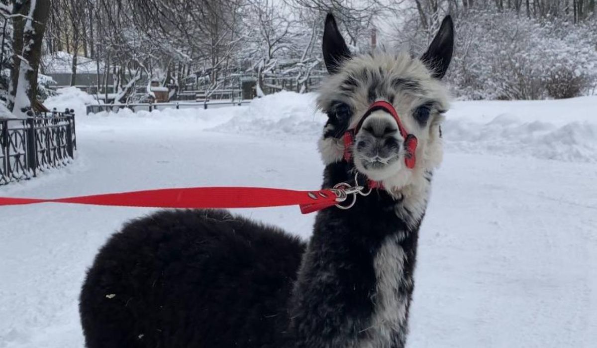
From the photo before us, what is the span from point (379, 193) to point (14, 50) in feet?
41.7

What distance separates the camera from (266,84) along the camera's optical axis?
37.2 m

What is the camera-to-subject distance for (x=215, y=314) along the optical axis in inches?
89.6

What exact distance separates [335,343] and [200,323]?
2.11ft

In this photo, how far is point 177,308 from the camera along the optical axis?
2.36m

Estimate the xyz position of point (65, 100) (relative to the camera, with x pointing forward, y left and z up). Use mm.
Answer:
(33000, 12682, 4015)

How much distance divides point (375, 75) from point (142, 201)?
0.92 m

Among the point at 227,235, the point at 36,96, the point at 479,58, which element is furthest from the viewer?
the point at 479,58

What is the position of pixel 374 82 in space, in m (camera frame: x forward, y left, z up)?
(2.03, -0.26, 0.31)

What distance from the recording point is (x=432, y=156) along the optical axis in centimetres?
207

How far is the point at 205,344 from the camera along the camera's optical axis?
2270mm

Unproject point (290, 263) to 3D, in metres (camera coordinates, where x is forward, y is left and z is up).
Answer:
(2.41, 0.03, -0.35)

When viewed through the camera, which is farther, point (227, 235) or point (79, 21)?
point (79, 21)

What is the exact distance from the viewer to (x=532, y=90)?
18.8 metres

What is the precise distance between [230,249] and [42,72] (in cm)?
2864

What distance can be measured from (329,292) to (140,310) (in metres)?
0.92

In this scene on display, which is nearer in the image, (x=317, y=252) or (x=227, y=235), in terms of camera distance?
(x=317, y=252)

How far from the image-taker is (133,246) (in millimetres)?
2605

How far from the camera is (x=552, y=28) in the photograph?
25109 mm

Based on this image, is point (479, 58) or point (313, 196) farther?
point (479, 58)

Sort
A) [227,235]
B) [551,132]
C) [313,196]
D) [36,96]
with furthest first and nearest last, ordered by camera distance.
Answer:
[36,96], [551,132], [227,235], [313,196]

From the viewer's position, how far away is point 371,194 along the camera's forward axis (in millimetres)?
1961

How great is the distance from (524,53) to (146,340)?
19.4m
